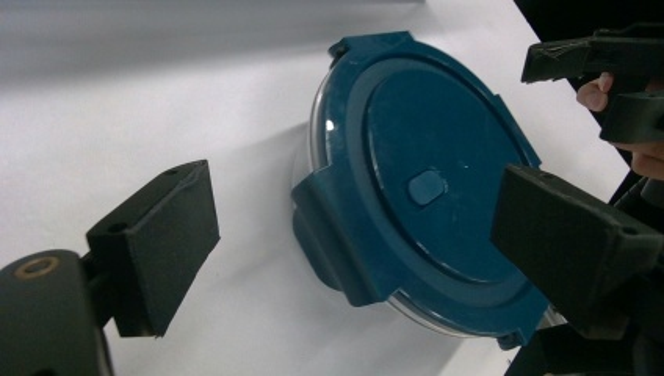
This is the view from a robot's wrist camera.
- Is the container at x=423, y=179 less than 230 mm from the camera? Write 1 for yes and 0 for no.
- 1
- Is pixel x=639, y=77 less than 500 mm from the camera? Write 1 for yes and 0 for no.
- 1
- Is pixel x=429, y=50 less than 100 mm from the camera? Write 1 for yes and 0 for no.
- 0
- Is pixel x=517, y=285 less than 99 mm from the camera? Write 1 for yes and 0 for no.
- 0
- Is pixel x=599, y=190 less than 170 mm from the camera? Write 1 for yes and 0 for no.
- 0
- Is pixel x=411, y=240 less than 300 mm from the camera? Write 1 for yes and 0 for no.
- 1
